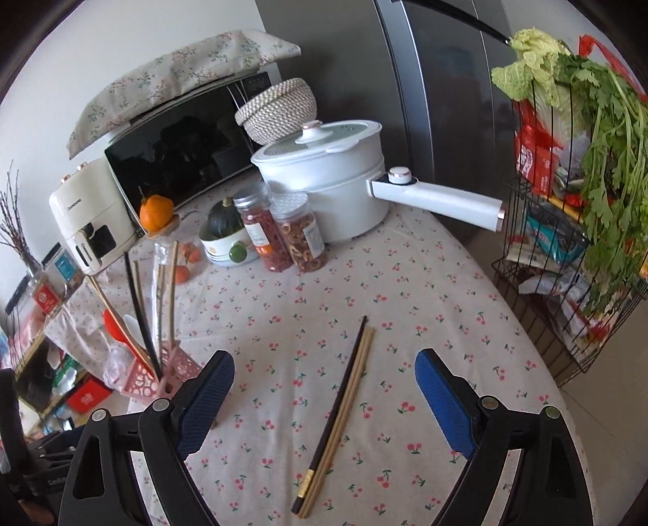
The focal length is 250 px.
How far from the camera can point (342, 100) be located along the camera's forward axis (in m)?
0.56

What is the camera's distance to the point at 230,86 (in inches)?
16.65

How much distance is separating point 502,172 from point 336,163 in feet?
2.76

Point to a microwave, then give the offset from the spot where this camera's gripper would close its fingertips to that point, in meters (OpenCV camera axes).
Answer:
(178, 141), offset (-0.347, -0.372, 0.308)

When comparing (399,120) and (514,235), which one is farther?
(399,120)

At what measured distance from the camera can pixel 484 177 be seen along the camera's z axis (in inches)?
25.83

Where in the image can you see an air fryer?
(89, 218)

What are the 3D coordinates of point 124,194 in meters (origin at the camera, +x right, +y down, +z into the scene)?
(-0.471, -0.213, 0.414)

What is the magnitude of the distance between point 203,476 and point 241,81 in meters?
0.75

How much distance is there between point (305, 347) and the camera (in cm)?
30.9

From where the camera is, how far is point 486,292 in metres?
0.29

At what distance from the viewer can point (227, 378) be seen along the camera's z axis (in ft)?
0.33

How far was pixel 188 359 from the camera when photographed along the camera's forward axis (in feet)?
0.79

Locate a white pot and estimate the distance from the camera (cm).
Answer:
(324, 178), 33.9 cm

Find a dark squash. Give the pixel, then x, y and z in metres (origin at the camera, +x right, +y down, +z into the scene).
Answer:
[222,234], at (-0.195, -0.095, 0.438)

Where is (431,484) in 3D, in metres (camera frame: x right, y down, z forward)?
(0.095, 0.180, 0.156)

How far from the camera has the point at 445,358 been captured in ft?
0.81

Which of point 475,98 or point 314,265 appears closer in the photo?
point 314,265

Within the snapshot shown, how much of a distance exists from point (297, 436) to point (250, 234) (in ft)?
0.98

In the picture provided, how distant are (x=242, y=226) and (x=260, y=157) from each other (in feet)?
0.45
